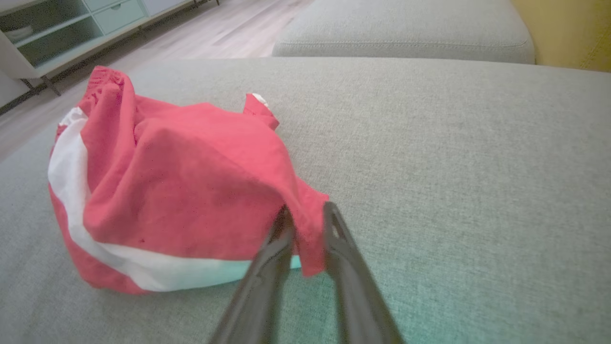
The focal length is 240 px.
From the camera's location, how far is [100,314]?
0.156m

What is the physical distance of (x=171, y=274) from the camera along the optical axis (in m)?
0.126

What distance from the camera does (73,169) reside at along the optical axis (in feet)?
0.475

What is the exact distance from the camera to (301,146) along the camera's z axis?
0.692 ft

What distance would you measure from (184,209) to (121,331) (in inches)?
4.10

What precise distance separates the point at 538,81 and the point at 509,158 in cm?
14.8

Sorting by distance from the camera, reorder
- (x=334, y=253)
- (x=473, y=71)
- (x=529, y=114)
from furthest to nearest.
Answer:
(x=473, y=71), (x=529, y=114), (x=334, y=253)

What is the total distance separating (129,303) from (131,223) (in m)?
0.074

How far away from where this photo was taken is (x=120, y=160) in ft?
0.464

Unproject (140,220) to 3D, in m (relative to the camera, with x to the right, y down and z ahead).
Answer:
(-0.087, 0.015, 0.122)

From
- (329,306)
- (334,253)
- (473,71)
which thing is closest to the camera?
(334,253)

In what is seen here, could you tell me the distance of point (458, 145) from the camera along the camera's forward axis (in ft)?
0.600

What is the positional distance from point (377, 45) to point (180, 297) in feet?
1.764

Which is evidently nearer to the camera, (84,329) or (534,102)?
(84,329)

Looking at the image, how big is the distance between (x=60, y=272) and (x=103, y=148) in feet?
0.376

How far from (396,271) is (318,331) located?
55 millimetres

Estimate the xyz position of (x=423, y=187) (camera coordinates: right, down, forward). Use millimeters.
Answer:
(82, -3, 165)

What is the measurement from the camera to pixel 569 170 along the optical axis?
0.512ft

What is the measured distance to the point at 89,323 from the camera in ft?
0.508

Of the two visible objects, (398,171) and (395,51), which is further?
(395,51)

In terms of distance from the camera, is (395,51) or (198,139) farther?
(395,51)

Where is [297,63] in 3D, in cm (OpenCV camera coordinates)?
(-1.2, -19.0, 34.8)

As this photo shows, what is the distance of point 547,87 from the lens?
0.227 meters
